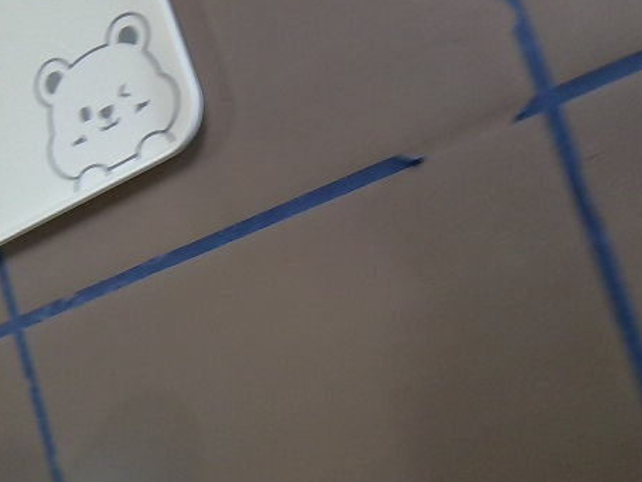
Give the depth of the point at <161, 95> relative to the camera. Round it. 0.44m
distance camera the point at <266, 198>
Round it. 0.41m
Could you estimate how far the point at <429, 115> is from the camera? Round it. 0.38m
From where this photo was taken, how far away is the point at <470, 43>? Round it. 0.37m
